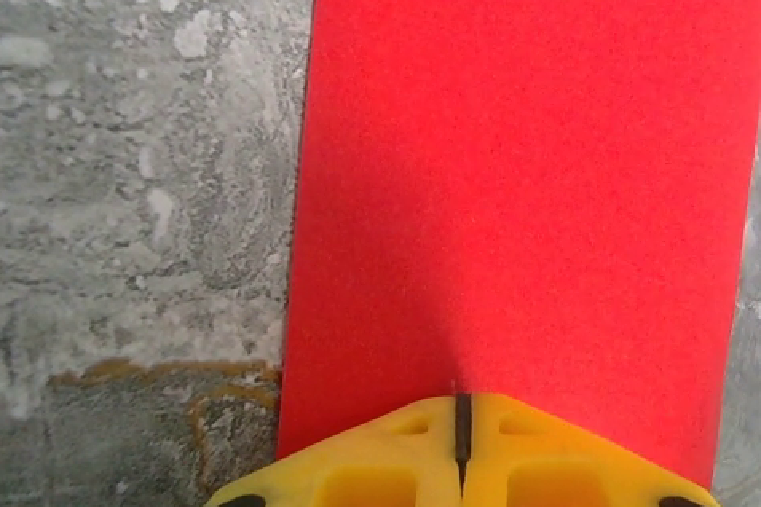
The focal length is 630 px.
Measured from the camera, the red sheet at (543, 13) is 9.4 centimeters away.
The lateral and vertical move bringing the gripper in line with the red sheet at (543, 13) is 1.2 centimeters to the right and 5.6 centimeters up.
